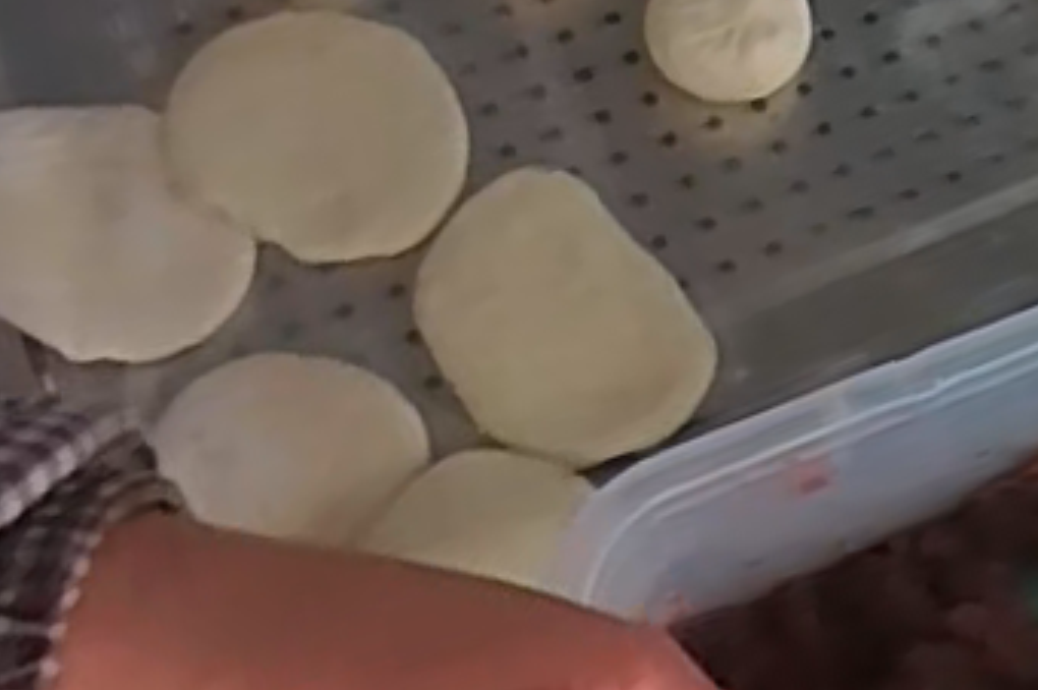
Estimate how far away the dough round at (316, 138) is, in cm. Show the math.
Edge pixels: (163, 138), (470, 138)
True span ~ 10.3 cm
Apparent span = 470 - 163 = 307 px
Focal length ~ 1710 px
Depth = focal length * true span / apparent span = 1710 * 10.3 / 307 = 57.4 cm
